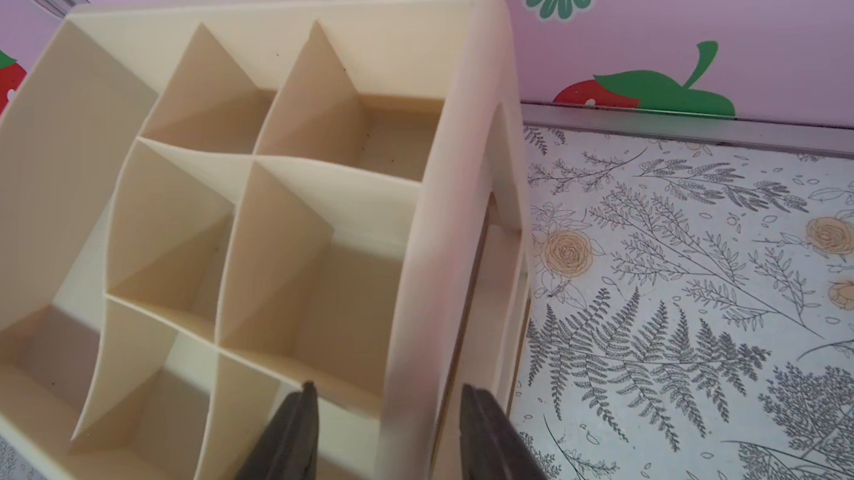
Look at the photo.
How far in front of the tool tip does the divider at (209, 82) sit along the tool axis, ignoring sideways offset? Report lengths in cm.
10.3
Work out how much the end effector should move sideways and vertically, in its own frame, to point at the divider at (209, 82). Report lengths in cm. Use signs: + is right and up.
[-7.4, 5.1]
